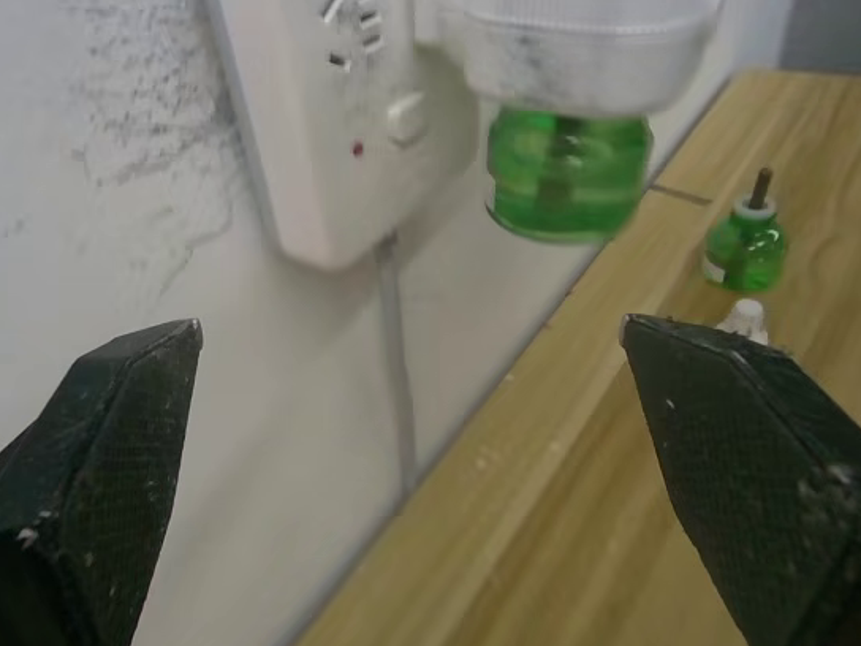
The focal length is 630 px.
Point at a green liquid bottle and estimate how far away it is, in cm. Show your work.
Pixel: (565, 171)
Edges: (490, 173), (643, 183)
Size in pixels = √((643 - 490)² + (183 - 173)²) = 153 px
Physical size ≈ 4.4 cm
Distance = focal length · physical size / size in pixels = 630 · 4.4 / 153 = 18.1 cm
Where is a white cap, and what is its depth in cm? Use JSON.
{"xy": [743, 319], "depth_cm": 35.0}
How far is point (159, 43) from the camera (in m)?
0.15
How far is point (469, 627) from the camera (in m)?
0.28
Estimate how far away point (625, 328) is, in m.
0.10
